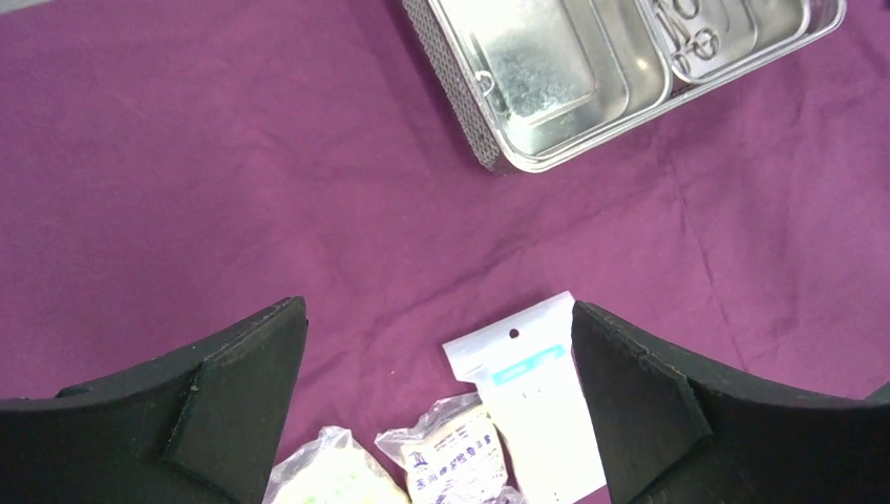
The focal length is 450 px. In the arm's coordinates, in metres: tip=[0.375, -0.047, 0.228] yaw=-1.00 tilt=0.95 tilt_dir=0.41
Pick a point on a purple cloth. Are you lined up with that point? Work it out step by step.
Purple cloth: at (239, 170)
Going straight down, the gripper lands at: (382, 293)
Gap right in the image ≈ -0.105 m
Gap up in the image ≈ 0.090 m
Image right, in the arm's axes = (cos(yaw), sin(yaw)) = (cos(-1.00), sin(-1.00)) = (0.540, -0.841)
Image up, in the arm's axes = (-sin(yaw), cos(yaw)) = (0.841, 0.540)
Move = gap right × image right + gap up × image up = -0.105 × (0.540, -0.841) + 0.090 × (0.841, 0.540) = (0.019, 0.137) m
Target = tip + move = (0.375, -0.047) + (0.019, 0.137) = (0.394, 0.090) m
Length of the move = √(0.019² + 0.137²) = 0.138 m
Lined up (within 0.02 m)? 0.138 ≥ 0.02, so no
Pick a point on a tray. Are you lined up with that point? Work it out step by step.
Tray: at (560, 70)
Going straight down, the gripper lands at: (382, 293)
Gap right in the image ≈ 0.148 m
Gap up in the image ≈ 0.189 m
Image right, in the arm's axes = (cos(yaw), sin(yaw)) = (cos(-1.00), sin(-1.00)) = (0.540, -0.841)
Image up, in the arm's axes = (-sin(yaw), cos(yaw)) = (0.841, 0.540)
Move = gap right × image right + gap up × image up = 0.148 × (0.540, -0.841) + 0.189 × (0.841, 0.540) = (0.239, -0.022) m
Target = tip + move = (0.375, -0.047) + (0.239, -0.022) = (0.614, -0.069) m
Length of the move = √(0.239² + (-0.022)²) = 0.240 m
Lined up (within 0.02 m)? 0.240 ≥ 0.02, so no
